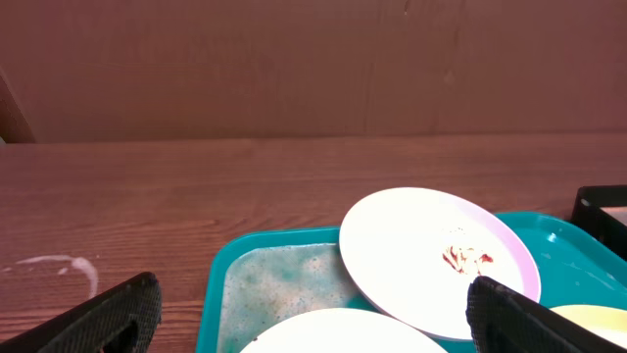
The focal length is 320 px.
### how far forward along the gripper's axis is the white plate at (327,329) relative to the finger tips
7.4 centimetres

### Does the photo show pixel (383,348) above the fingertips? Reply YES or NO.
NO

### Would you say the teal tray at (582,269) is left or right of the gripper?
right

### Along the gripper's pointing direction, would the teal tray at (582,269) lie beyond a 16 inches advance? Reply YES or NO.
NO

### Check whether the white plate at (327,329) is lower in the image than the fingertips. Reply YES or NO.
YES

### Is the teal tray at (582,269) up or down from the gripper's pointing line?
down

